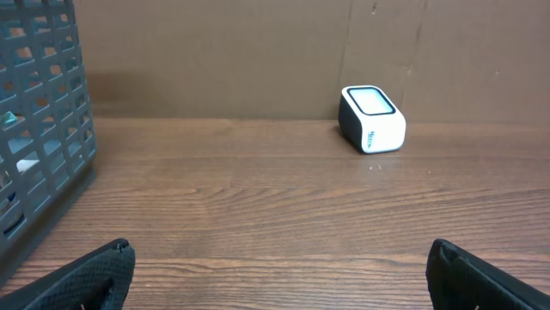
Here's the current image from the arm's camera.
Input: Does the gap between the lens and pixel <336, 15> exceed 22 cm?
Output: Yes
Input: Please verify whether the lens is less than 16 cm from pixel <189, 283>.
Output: No
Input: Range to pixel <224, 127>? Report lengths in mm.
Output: I'd estimate 579 mm.
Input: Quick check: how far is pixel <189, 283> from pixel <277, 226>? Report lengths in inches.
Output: Roughly 5 in.
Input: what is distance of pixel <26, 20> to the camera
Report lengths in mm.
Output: About 253 mm.
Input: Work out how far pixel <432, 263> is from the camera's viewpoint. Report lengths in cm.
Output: It's 9 cm away.
